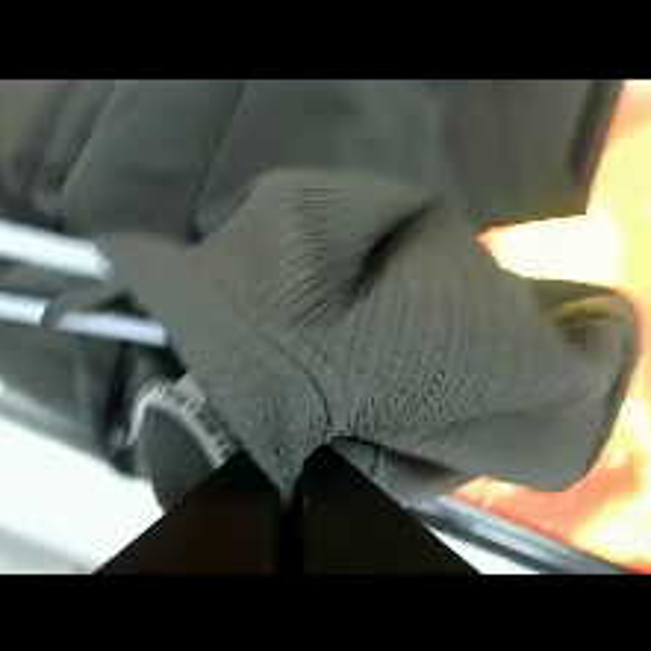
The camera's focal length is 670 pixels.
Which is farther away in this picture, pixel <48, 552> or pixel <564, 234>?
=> pixel <48, 552>
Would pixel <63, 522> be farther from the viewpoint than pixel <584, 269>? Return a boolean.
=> true
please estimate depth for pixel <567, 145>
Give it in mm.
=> about 431 millimetres
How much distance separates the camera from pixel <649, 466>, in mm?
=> about 432 millimetres
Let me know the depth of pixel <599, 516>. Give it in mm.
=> about 440 millimetres
